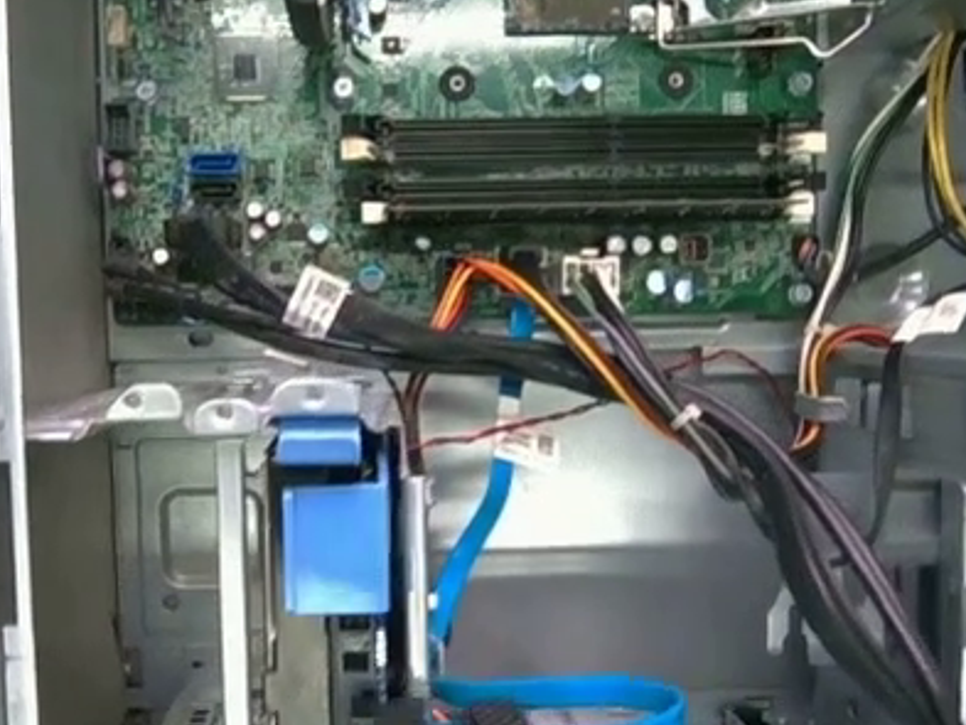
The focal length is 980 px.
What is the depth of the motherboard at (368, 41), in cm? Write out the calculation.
Actual span ≈ 22.9 cm
Edges: (102, 41), (790, 41)
Span in the image = 790 - 102 = 688 px
Distance from the camera = focal length * actual span / span in the image = 980 * 22.9 / 688 = 32.6 cm
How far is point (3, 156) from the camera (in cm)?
18.3
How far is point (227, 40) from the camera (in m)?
0.331
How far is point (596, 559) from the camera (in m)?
0.363
